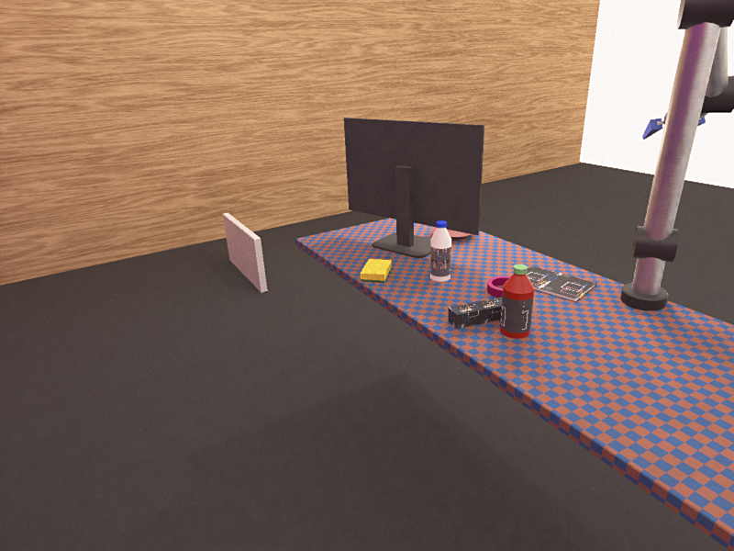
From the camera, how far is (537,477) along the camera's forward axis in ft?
5.65

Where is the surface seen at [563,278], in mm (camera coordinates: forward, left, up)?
(1444, -565, -9)

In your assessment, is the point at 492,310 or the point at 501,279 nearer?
the point at 492,310

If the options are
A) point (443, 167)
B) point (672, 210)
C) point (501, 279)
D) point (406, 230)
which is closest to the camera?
point (672, 210)

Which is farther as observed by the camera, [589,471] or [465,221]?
[589,471]

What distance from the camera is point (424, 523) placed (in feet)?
5.14

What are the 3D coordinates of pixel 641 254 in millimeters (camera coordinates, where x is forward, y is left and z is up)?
(1237, -676, 51)

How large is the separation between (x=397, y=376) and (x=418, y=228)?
73.2cm

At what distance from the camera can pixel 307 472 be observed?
1782 mm

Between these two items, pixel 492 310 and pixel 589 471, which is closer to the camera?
pixel 492 310

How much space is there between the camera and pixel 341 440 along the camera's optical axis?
1924 millimetres

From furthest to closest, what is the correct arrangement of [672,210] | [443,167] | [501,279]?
[443,167] > [501,279] > [672,210]

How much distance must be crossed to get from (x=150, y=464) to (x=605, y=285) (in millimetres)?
1669

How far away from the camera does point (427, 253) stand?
167.3cm

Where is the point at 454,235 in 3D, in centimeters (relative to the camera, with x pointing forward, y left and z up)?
(183.9, -32.0, 14.6)

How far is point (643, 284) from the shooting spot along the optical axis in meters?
1.27

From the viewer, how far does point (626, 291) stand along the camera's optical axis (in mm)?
1299

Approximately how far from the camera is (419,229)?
193.4cm

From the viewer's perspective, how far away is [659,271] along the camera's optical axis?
1.25 meters

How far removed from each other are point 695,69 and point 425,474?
1407 millimetres

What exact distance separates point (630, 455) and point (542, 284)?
25.71 inches

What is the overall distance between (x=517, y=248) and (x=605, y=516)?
883 mm

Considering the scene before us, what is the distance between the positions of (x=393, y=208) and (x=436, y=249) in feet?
1.18
